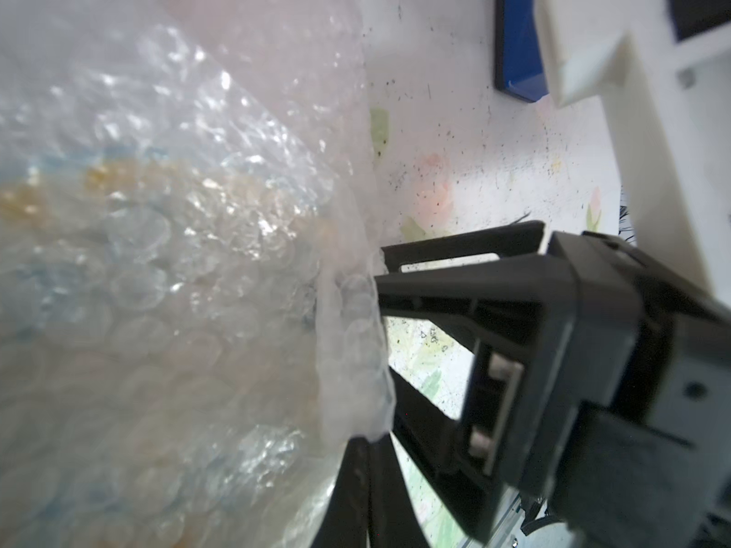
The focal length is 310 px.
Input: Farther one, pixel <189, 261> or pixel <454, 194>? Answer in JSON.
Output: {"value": "pixel <454, 194>"}
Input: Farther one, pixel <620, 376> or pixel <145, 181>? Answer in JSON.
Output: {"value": "pixel <145, 181>"}
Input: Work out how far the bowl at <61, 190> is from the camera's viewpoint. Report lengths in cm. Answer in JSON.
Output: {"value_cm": 7.9}
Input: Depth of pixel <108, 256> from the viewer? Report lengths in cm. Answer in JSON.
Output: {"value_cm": 8.6}
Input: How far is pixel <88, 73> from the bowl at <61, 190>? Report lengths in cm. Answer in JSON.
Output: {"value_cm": 2.8}
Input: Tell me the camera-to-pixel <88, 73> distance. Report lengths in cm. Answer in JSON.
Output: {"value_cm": 7.7}
